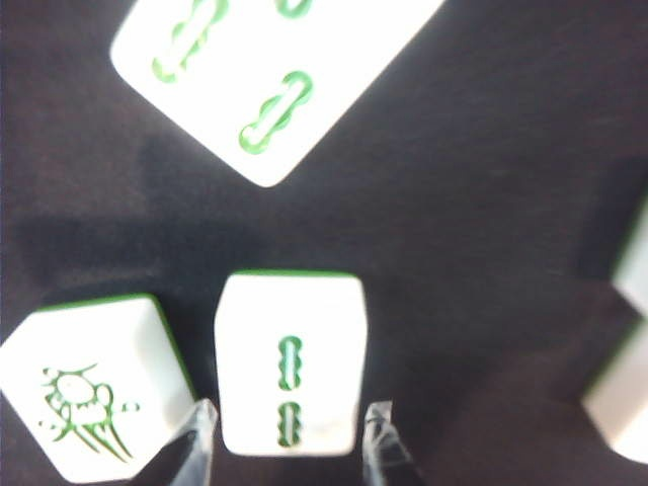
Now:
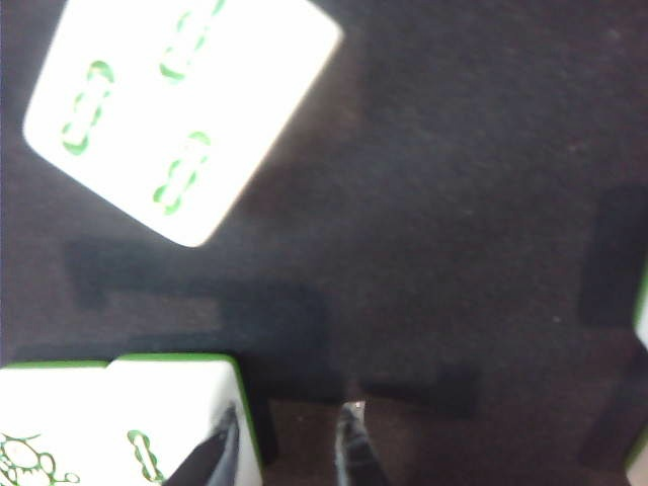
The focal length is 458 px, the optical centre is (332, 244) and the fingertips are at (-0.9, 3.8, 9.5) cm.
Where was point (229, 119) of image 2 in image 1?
[334, 62]
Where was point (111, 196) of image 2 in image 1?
[194, 131]
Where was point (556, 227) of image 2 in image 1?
[571, 190]
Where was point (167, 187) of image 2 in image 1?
[257, 125]
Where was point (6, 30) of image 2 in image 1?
out of view
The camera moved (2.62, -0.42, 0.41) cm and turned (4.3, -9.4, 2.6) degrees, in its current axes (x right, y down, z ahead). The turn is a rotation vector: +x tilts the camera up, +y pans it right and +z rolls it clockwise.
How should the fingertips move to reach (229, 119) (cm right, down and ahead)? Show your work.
Match in image 1: (334, 62)
Lens distortion: small
Corrected for the turn = (334, 62) rotated by (-4.3, 9.4, -2.6) degrees = (401, 97)
Disparity in x = 401 - 229 = 172 px
Pixels from centre = 401 - 332 = 69 px
Depth = (focal length * move right - pixels from centre * move ahead) / disparity = (458 * 2.62 - 69 * 0.41) / 172 = (1199.96 - 28.29) / 172 = 1171.67 / 172 = 6.8 cm
Right of the camera = (x - centre x) * depth / focal length = (229 - 332) * 6.8 / 458 = -1.5 cm
Down from the camera = (y - centre y) * depth / focal length = (119 - 244) * 6.8 / 458 = -1.9 cm
From the fingertips = (right, down, depth) - fingertips = (-1.5, -1.9, 6.8) - (-0.9, 3.8, 9.5) = (-0.6, -5.7, -2.7) cm
Would the fingertips close on that exact spot? no
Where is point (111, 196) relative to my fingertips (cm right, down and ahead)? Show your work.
Match in image 1: (194, 131)
Lens distortion: small
Corrected for the turn = (194, 131) rotated by (-4.3, 9.4, -2.6) degrees = (270, 175)
Disparity in x = 270 - 111 = 159 px
Pixels from centre = 270 - 332 = -62 px
Depth = (focal length * move right - pixels from centre * move ahead) / disparity = (458 * 2.62 - (-62) * 0.41) / 159 = (1199.96 - (-25.42)) / 159 = 1225.38 / 159 = 7.7 cm
Right of the camera = (x - centre x) * depth / focal length = (111 - 332) * 7.7 / 458 = -3.7 cm
Down from the camera = (y - centre y) * depth / focal length = (196 - 244) * 7.7 / 458 = -0.8 cm
From the fingertips = (right, down, depth) - fingertips = (-3.7, -0.8, 7.7) - (-0.9, 3.8, 9.5) = (-2.8, -4.6, -1.8) cm
Would the fingertips close on that exact spot? no
